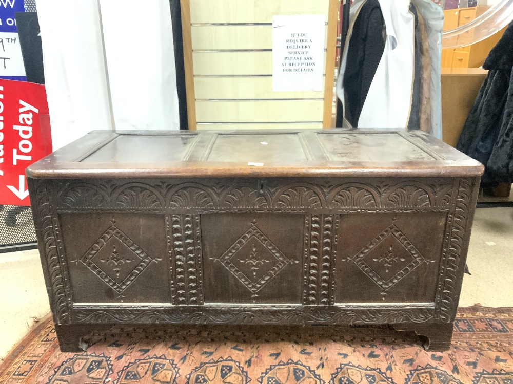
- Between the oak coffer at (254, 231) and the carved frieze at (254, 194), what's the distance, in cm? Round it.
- Best guess: 12 centimetres.
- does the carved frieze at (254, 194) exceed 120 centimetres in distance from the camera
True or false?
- True.
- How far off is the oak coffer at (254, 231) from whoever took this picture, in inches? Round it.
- Around 65 inches.
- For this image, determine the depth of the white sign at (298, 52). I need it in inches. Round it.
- 83 inches from the camera.
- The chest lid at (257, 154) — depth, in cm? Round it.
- It's roughly 169 centimetres from the lens.
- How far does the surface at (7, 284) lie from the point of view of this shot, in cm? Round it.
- Depth: 215 centimetres.
